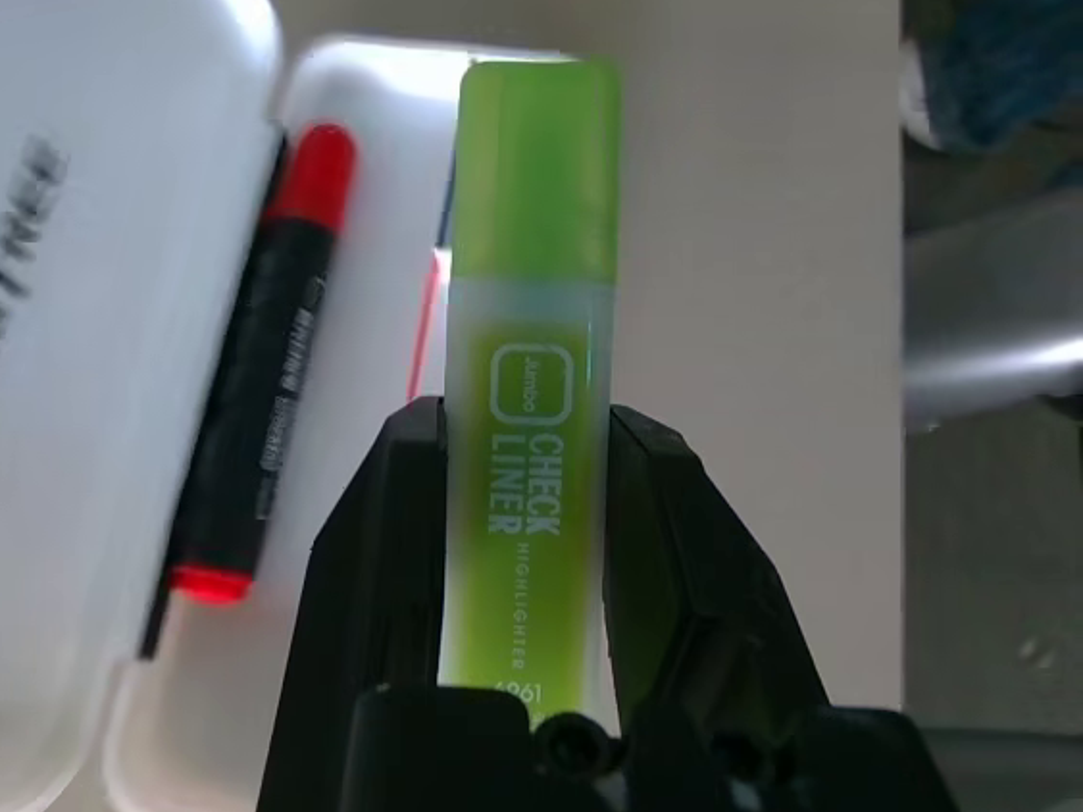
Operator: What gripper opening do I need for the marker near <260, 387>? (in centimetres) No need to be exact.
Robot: 2
